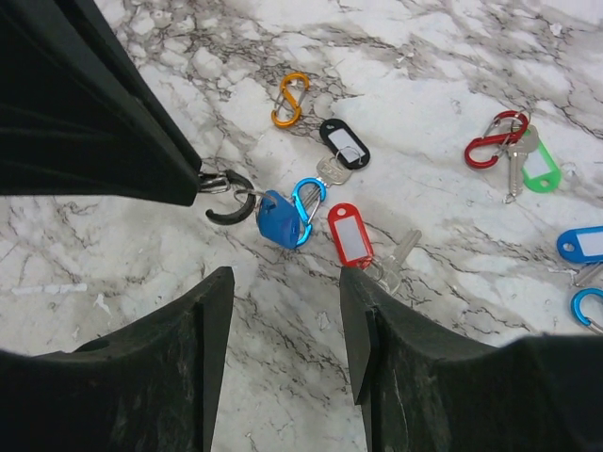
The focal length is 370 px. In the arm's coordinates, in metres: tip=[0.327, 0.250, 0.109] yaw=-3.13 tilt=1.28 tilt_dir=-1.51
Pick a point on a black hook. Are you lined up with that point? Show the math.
Black hook: at (229, 218)
Where the gripper would land if it went straight down: (313, 313)
Gap right in the image ≈ -0.019 m
Gap up in the image ≈ 0.017 m
Image right, in the arm's axes = (cos(yaw), sin(yaw)) = (cos(-3.13), sin(-3.13)) = (-1.000, -0.012)
Image up, in the arm's axes = (-sin(yaw), cos(yaw)) = (0.012, -1.000)
Move = gap right × image right + gap up × image up = -0.019 × (-1.000, -0.012) + 0.017 × (0.012, -1.000) = (0.019, -0.017) m
Goal = tip + move = (0.327, 0.250) + (0.019, -0.017) = (0.346, 0.233) m
Length of the move = √(0.019² + (-0.017)²) = 0.025 m
Lined up (within 0.02 m)? 0.025 ≥ 0.02, so no
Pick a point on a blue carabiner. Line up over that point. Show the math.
Blue carabiner: at (306, 218)
Where the gripper would land if it went straight down: (313, 313)
Gap right in the image ≈ -0.002 m
Gap up in the image ≈ 0.063 m
Image right, in the arm's axes = (cos(yaw), sin(yaw)) = (cos(-3.13), sin(-3.13)) = (-1.000, -0.012)
Image up, in the arm's axes = (-sin(yaw), cos(yaw)) = (0.012, -1.000)
Move = gap right × image right + gap up × image up = -0.002 × (-1.000, -0.012) + 0.063 × (0.012, -1.000) = (0.003, -0.063) m
Goal = tip + move = (0.327, 0.250) + (0.003, -0.063) = (0.330, 0.187) m
Length of the move = √(0.003² + (-0.063)²) = 0.063 m
Lined up before the move (within 0.02 m)? 0.063 ≥ 0.02, so no
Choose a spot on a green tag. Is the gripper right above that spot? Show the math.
Green tag: at (541, 171)
Where the gripper would land if it went straight down: (313, 313)
Gap right in the image ≈ 0.154 m
Gap up in the image ≈ 0.085 m
Image right, in the arm's axes = (cos(yaw), sin(yaw)) = (cos(-3.13), sin(-3.13)) = (-1.000, -0.012)
Image up, in the arm's axes = (-sin(yaw), cos(yaw)) = (0.012, -1.000)
Move = gap right × image right + gap up × image up = 0.154 × (-1.000, -0.012) + 0.085 × (0.012, -1.000) = (-0.153, -0.087) m
Goal = tip + move = (0.327, 0.250) + (-0.153, -0.087) = (0.174, 0.163) m
Length of the move = √((-0.153)² + (-0.087)²) = 0.176 m
Lined up (within 0.02 m)? 0.176 ≥ 0.02, so no
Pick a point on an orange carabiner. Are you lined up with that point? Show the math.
Orange carabiner: at (298, 75)
Where the gripper would land if it went straight down: (313, 313)
Gap right in the image ≈ -0.006 m
Gap up in the image ≈ 0.187 m
Image right, in the arm's axes = (cos(yaw), sin(yaw)) = (cos(-3.13), sin(-3.13)) = (-1.000, -0.012)
Image up, in the arm's axes = (-sin(yaw), cos(yaw)) = (0.012, -1.000)
Move = gap right × image right + gap up × image up = -0.006 × (-1.000, -0.012) + 0.187 × (0.012, -1.000) = (0.008, -0.187) m
Goal = tip + move = (0.327, 0.250) + (0.008, -0.187) = (0.335, 0.063) m
Length of the move = √(0.008² + (-0.187)²) = 0.187 m
Lined up (within 0.02 m)? 0.187 ≥ 0.02, so no
